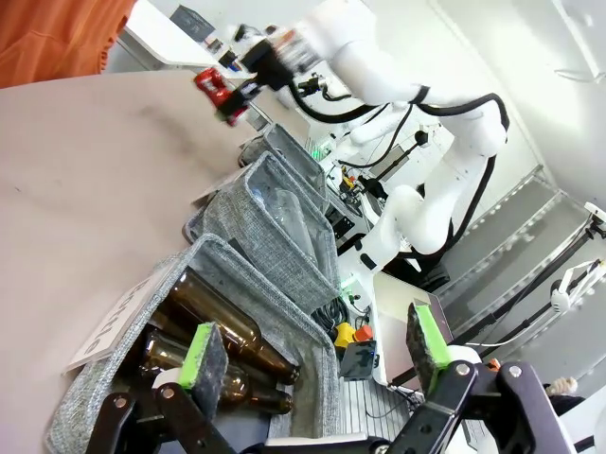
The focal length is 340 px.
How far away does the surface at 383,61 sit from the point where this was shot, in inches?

20.8 inches

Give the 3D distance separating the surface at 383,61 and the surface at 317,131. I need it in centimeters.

277.4 centimeters

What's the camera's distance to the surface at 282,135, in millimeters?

1010 millimeters

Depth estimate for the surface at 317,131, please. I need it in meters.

3.217 meters

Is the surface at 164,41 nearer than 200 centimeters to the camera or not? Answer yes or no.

yes

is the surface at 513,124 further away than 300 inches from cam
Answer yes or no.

no

